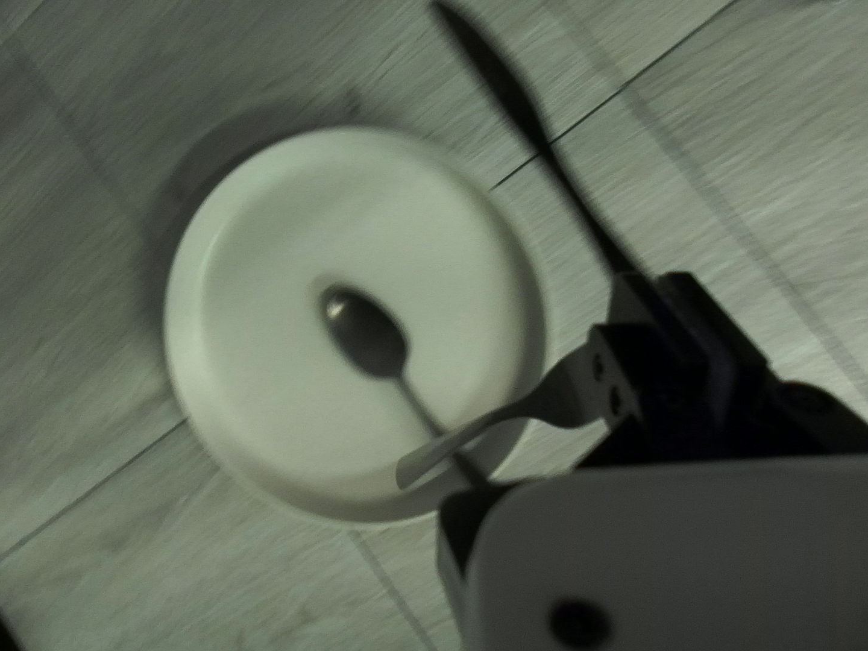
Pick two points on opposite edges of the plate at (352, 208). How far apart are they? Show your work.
Actual span: about 24.8 cm
Edge pixels: (239, 480), (457, 164)
Span in the image = sqrt((457 - 239)^2 + (480 - 164)^2) = 384 px
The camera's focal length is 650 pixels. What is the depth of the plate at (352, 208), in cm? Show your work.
Depth = focal length * actual span / span in the image = 650 * 24.8 / 384 = 42.0 cm
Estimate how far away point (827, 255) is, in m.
0.360
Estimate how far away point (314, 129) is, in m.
0.428
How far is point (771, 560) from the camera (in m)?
0.072
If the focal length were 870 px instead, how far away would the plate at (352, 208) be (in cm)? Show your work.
Depth = focal length * actual span / span in the image = 870 * 24.8 / 384 = 56.2 cm
